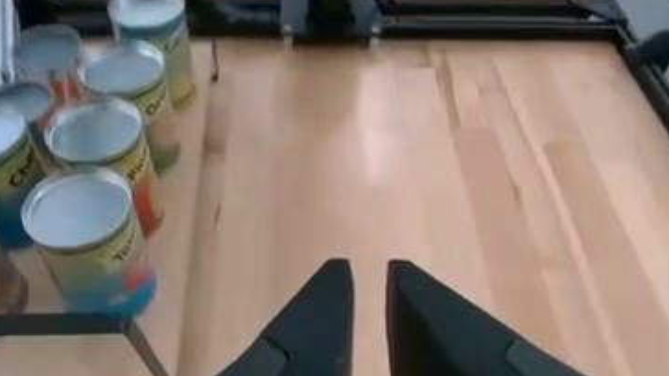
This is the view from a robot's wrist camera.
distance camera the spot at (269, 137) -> around 0.634 meters
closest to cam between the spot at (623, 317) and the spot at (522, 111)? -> the spot at (623, 317)
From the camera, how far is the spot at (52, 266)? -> around 0.372 meters
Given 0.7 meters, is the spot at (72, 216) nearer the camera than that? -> yes
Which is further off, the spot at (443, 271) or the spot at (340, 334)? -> the spot at (443, 271)
